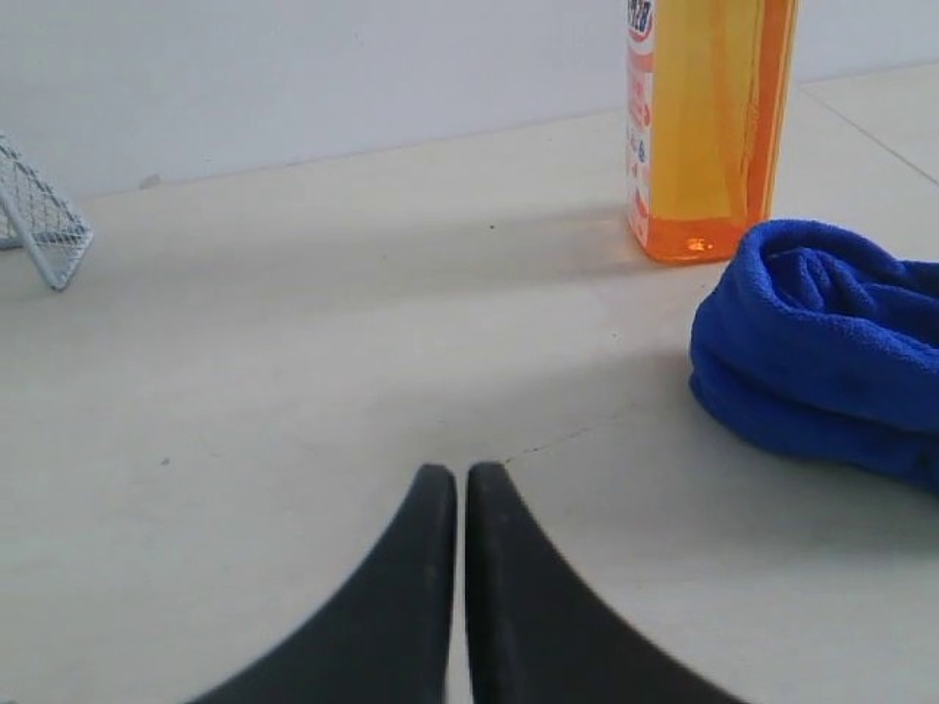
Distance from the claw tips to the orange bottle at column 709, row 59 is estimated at 34 cm.
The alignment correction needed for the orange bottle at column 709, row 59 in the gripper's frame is 13 cm to the right and 7 cm up.
